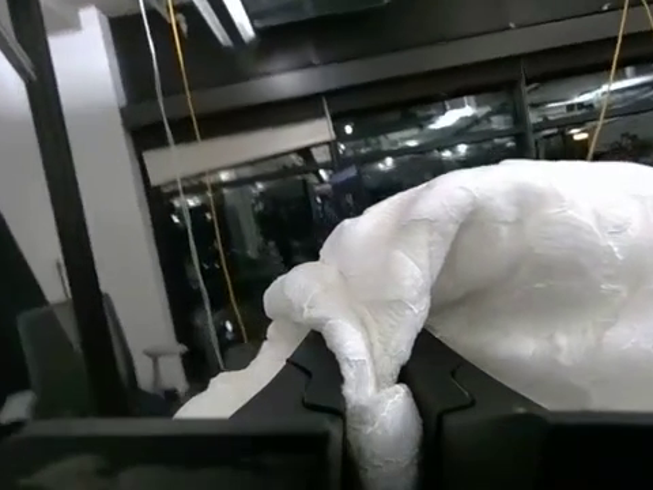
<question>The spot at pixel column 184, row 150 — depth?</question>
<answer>Its depth is about 145.4 inches.</answer>
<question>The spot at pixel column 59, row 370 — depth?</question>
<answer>Its depth is about 94.0 inches.</answer>
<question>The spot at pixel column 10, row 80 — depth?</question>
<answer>Its depth is about 130.4 inches.</answer>
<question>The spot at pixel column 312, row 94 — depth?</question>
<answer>Its depth is about 138.7 inches.</answer>
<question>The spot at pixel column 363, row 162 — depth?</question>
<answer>Its depth is about 143.1 inches.</answer>
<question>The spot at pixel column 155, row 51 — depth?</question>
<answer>Its depth is about 140.3 inches.</answer>
